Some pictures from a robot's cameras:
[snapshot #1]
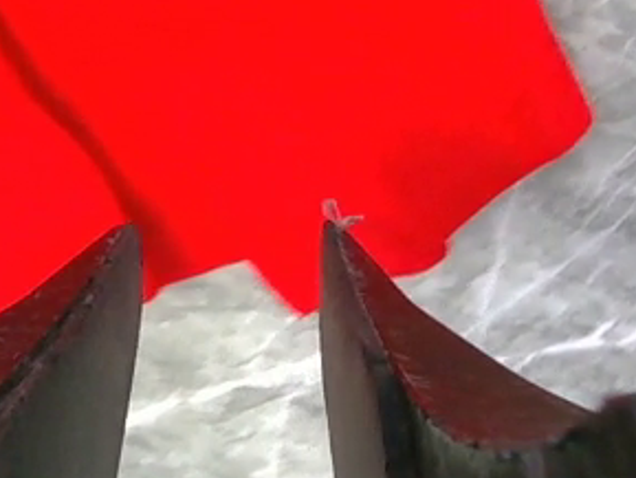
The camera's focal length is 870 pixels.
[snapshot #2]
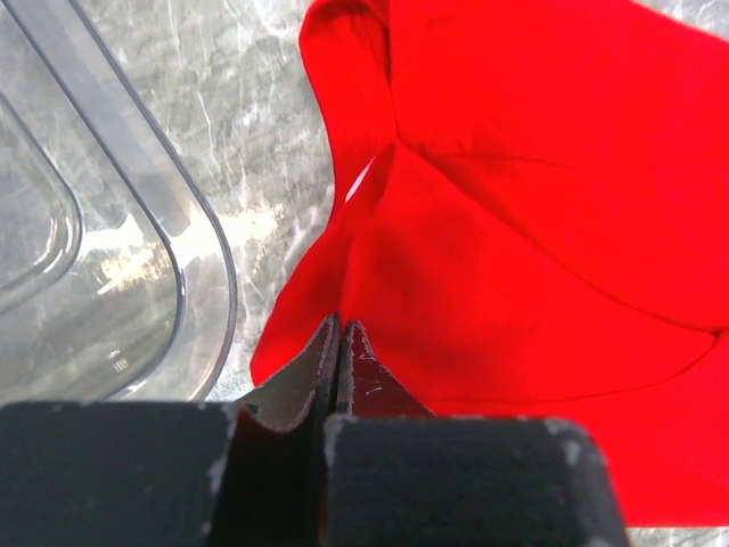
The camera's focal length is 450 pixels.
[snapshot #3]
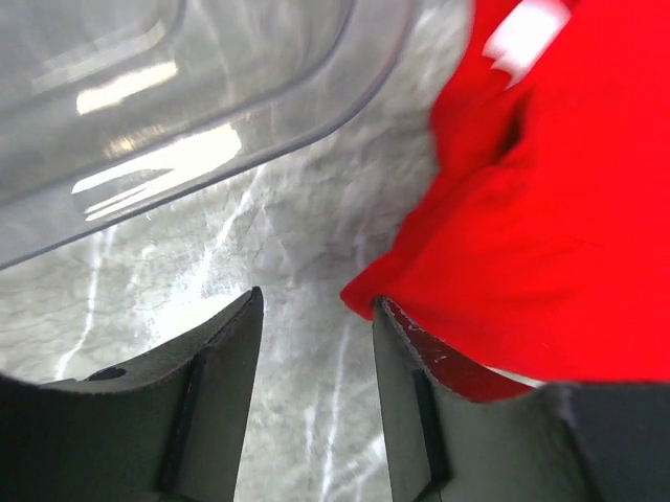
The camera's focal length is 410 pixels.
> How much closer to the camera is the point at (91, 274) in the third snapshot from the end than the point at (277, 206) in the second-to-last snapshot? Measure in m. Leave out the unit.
0.072
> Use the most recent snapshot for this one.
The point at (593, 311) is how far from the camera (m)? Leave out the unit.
0.199
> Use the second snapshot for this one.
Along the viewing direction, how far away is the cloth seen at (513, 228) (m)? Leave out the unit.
0.194
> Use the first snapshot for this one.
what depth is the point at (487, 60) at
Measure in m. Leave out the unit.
0.202
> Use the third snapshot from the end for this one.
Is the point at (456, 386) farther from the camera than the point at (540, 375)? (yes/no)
No
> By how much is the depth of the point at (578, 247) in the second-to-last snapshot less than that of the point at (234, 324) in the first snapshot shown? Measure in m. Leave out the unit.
0.045
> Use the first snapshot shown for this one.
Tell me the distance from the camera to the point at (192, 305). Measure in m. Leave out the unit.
0.240
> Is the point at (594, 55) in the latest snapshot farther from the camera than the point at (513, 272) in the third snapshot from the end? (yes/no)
No
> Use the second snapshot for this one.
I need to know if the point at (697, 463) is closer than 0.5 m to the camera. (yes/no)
Yes
